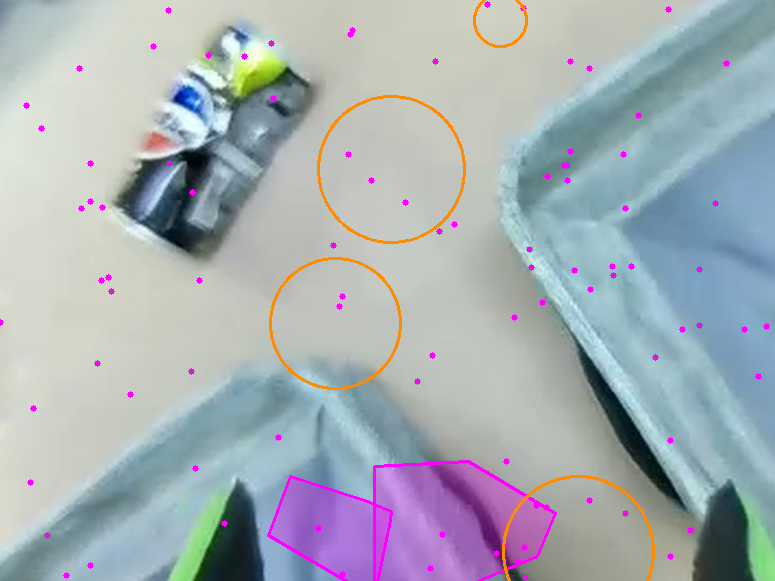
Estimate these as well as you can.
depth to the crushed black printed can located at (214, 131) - 13.7 in.
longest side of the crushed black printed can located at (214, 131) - 4.0 in.
